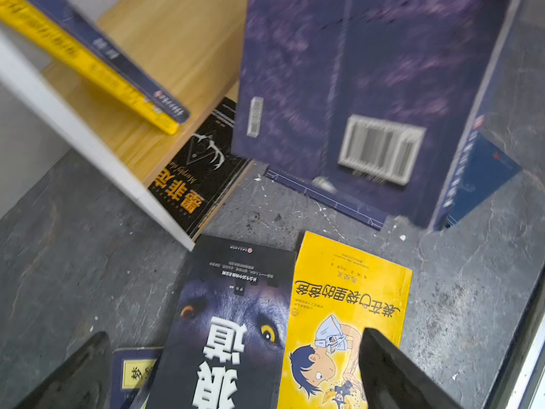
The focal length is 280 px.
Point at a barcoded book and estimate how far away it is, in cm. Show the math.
Pixel: (356, 60)
Opposite edges: (241, 64), (487, 90)
Span in pixels = sqrt((487 - 241)^2 + (90 - 64)^2) = 247 px
True span: about 14.7 cm
Distance from the camera = focal length * true span / span in pixels = 280 * 14.7 / 247 = 16.7 cm
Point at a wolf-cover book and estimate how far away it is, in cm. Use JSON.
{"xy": [226, 343], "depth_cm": 34.6}
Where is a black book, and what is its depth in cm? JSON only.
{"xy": [195, 177], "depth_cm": 42.1}
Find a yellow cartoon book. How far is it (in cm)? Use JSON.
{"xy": [343, 320], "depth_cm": 35.3}
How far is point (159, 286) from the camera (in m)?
0.418
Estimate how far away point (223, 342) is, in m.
0.347
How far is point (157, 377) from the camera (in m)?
0.332
